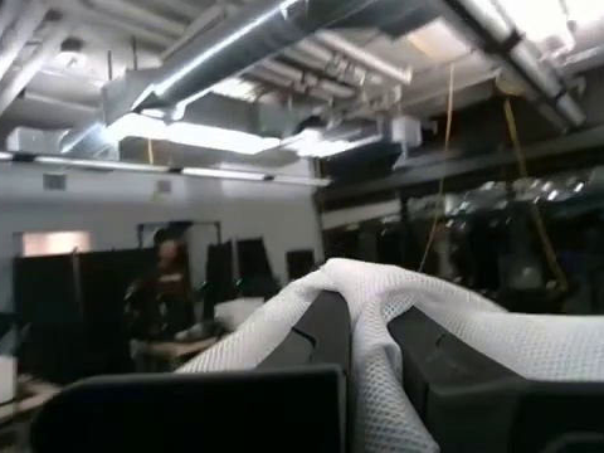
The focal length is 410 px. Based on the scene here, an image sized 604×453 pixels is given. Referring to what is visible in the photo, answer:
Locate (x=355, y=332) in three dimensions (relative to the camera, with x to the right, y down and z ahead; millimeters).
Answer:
(10, 20, 76)

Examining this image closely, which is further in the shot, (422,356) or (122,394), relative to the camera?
(422,356)

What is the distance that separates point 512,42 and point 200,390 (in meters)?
2.315

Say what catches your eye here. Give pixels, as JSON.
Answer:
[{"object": "white mesh cloth", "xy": [363, 334]}]

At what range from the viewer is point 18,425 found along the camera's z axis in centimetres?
225.2

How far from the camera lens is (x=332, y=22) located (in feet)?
7.129

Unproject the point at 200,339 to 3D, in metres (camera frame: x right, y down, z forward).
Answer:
(-0.880, 0.985, 3.602)

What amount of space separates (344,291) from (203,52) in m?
2.997

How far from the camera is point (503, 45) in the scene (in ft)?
6.325

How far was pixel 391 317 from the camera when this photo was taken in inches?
3.16

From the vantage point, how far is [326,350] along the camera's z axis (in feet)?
0.215

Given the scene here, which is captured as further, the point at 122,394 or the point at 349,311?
the point at 349,311

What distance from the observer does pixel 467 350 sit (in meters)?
0.066

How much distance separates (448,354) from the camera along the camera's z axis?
6.3 centimetres

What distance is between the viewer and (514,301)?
4131mm

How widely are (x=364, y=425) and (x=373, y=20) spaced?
7.822 feet
